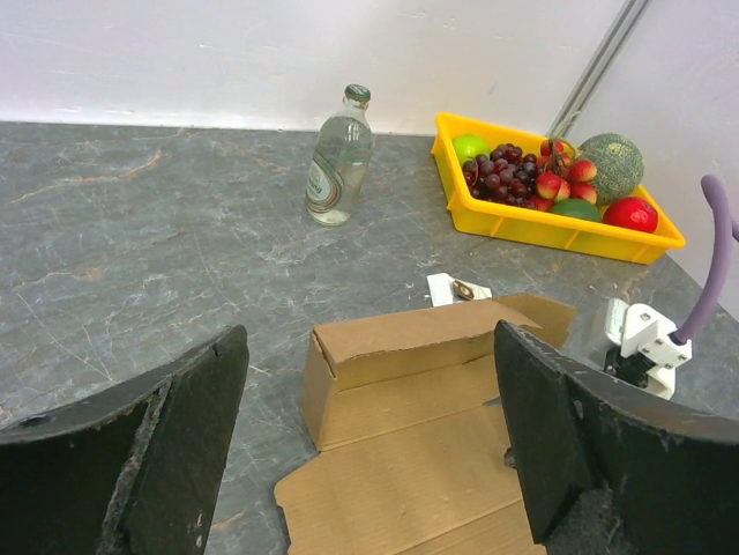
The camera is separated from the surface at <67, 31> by 52.5 centimeters.
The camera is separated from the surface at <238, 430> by 37.0 centimeters.
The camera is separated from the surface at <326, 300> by 48.9 centimeters.
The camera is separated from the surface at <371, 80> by 72.8 centimeters.
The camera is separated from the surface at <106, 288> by 42.5 centimeters.
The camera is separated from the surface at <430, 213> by 65.0 centimeters.
